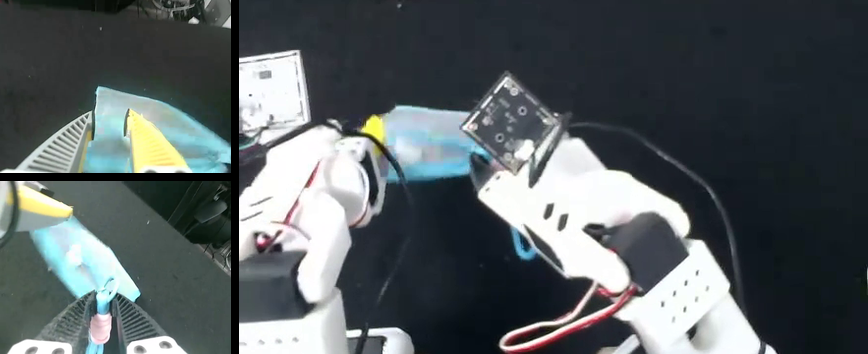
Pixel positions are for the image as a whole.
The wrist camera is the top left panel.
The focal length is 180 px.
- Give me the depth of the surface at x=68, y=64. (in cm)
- 38.8 cm or so.
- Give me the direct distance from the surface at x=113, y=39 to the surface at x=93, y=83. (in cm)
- It comes to 12.8 cm.
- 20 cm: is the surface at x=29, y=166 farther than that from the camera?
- no
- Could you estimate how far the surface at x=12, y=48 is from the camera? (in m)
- Its depth is about 0.397 m.
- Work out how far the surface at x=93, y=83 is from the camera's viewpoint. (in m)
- It's about 0.370 m away.
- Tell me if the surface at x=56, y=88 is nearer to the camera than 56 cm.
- yes
